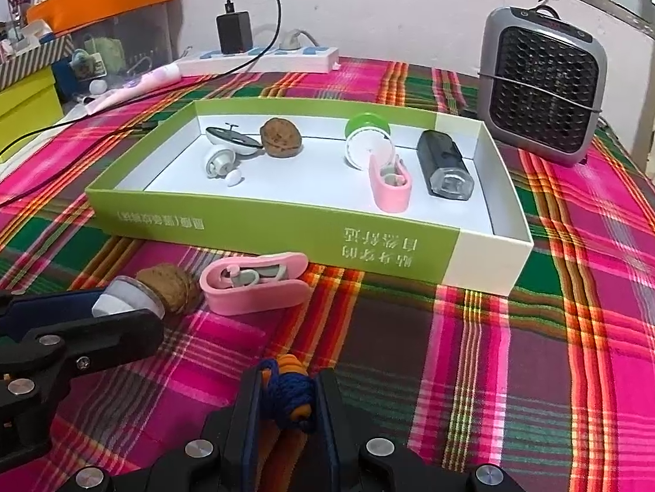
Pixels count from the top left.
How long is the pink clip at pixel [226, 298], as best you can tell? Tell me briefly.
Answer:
Approximately 4.6 cm.
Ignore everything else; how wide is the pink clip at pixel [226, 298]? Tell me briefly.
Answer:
About 2.5 cm across.
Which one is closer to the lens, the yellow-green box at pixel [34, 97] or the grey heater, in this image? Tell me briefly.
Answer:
The closer one is the grey heater.
